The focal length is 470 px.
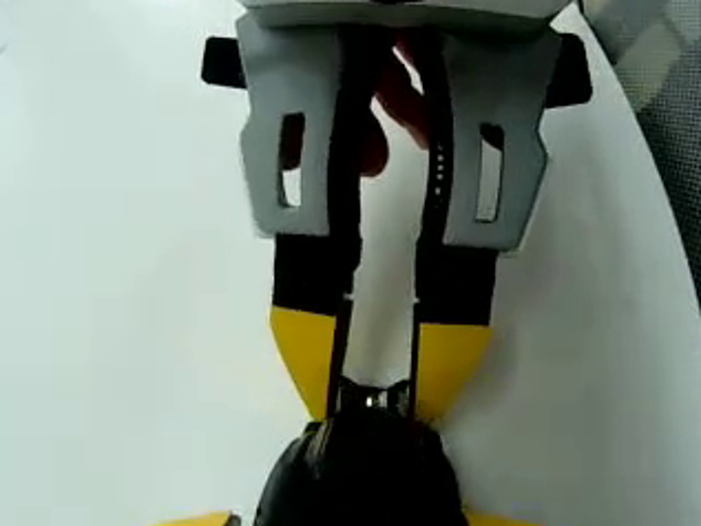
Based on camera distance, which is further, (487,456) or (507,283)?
(507,283)

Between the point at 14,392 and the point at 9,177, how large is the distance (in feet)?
0.536

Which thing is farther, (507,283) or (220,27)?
(220,27)

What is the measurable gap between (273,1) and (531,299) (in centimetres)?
15.7

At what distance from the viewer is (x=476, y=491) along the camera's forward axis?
15.4 cm

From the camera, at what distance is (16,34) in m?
0.401

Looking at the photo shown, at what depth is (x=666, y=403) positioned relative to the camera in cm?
16.3

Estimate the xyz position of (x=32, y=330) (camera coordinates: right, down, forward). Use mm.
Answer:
(-162, 31, 197)

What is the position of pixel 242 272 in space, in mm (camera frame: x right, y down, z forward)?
(-48, 4, 206)

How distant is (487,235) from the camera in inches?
4.91

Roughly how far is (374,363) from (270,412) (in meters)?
0.045

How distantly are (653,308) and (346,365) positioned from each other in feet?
0.474

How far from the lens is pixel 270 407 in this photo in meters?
0.174

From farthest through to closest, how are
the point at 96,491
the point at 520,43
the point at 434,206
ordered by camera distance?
the point at 96,491, the point at 434,206, the point at 520,43

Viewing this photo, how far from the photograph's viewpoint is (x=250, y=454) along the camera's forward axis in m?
0.165

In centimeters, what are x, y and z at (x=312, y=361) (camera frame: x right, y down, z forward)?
(-1.2, 3.0, 14.1)

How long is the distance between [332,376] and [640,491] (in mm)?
134

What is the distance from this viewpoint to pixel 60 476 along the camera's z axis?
160 millimetres

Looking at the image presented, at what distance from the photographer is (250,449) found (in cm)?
16.5

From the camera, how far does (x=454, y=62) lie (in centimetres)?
11.4

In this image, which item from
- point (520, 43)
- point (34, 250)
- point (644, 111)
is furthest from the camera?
point (644, 111)

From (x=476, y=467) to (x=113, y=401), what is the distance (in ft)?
0.498
